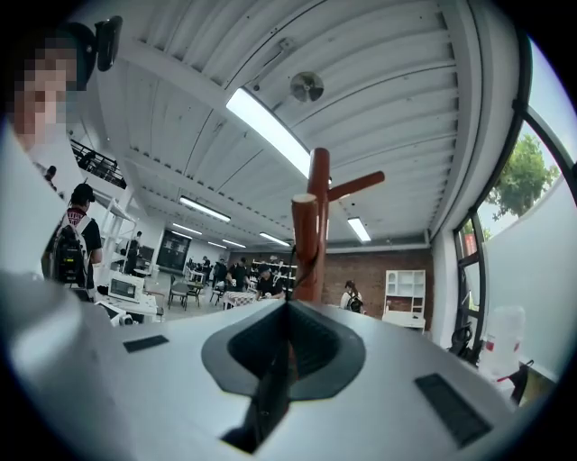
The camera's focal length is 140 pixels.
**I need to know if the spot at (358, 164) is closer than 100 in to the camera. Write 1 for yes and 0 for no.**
1

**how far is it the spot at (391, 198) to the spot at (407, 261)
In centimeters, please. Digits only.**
242.2

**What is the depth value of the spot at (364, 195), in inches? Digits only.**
82.2

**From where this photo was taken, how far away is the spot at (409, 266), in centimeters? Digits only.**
303.2

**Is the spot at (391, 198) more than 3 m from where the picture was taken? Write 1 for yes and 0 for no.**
0

